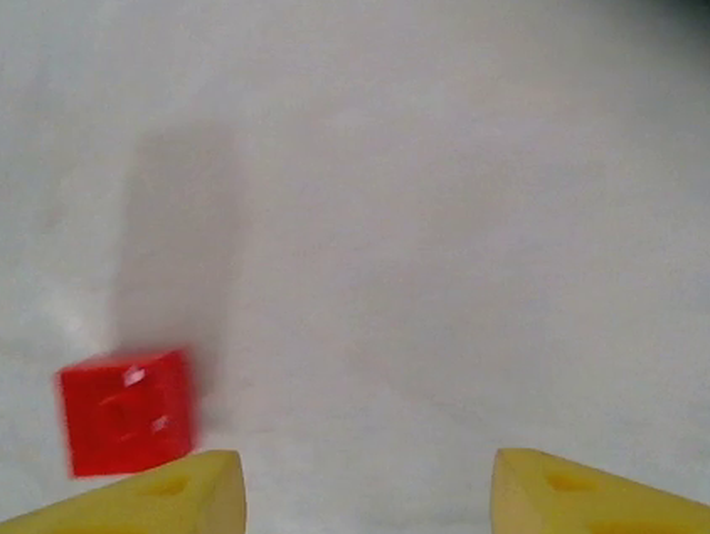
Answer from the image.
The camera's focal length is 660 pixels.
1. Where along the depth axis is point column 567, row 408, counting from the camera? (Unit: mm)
189 millimeters.
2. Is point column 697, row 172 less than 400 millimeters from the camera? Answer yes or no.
Yes.
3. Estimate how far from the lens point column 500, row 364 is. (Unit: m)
0.191 meters.
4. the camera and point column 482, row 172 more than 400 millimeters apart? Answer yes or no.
No.
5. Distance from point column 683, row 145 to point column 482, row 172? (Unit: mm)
55 millimeters.
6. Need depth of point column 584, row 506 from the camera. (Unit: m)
0.073 meters.
